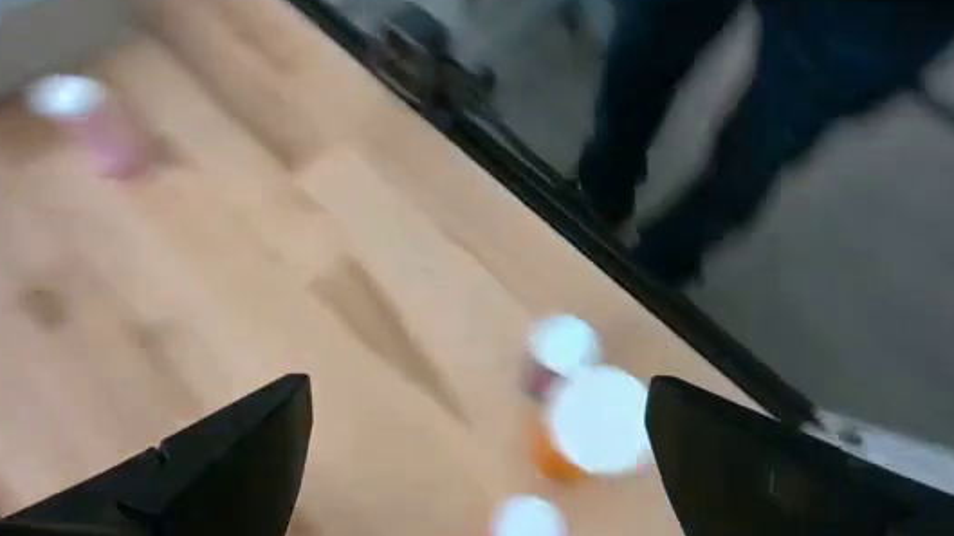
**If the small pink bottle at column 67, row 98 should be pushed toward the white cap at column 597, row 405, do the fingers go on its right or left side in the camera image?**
left

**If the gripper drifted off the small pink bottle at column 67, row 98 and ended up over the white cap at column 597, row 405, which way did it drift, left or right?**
right

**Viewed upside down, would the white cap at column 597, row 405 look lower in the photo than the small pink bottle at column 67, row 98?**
no

